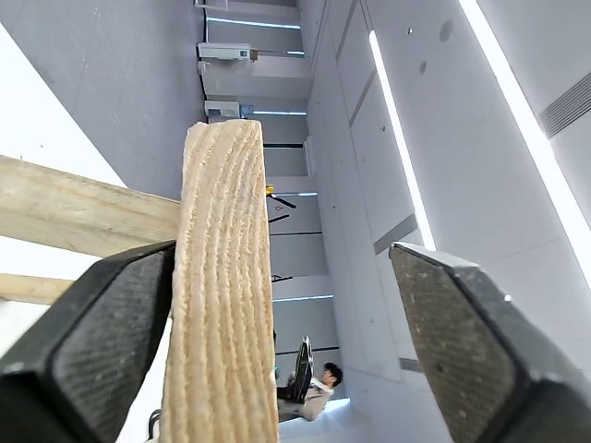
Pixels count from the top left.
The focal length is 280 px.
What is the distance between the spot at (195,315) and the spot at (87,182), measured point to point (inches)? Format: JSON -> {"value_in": 2.8}
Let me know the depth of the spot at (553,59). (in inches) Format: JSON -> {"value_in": 59.2}
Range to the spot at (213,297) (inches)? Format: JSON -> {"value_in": 3.1}
